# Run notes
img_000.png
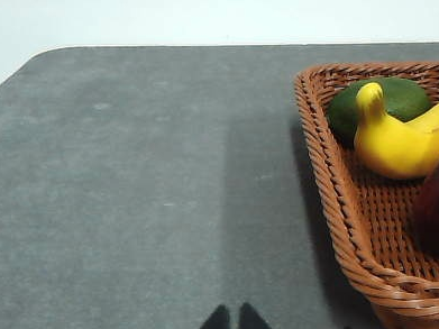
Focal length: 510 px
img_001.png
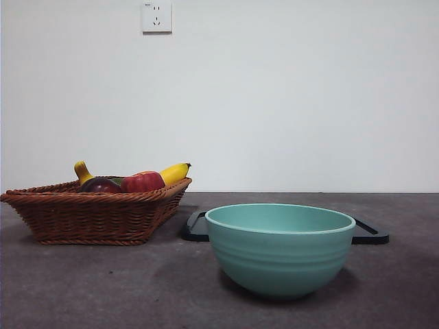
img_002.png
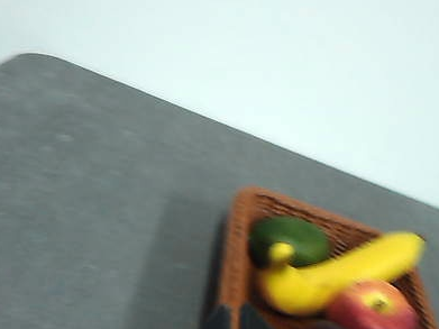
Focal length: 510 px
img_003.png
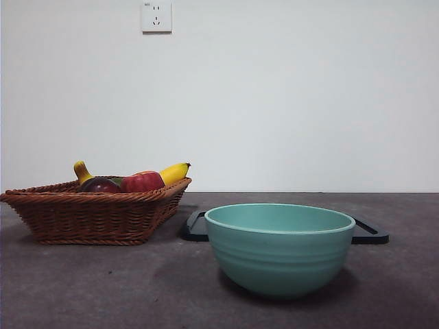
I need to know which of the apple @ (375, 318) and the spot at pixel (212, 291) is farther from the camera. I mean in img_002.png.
The spot at pixel (212, 291) is the more distant one.
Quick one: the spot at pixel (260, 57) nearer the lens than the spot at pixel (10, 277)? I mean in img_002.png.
No
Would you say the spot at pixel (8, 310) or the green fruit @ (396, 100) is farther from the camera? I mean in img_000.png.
The green fruit @ (396, 100), by depth.
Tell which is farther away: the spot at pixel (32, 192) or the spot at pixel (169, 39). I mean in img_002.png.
The spot at pixel (169, 39) is farther.
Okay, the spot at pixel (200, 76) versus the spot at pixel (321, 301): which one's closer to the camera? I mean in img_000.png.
It looks like the spot at pixel (321, 301) is nearer.
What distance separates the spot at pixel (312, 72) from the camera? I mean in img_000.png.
I'd say 43.5 cm.
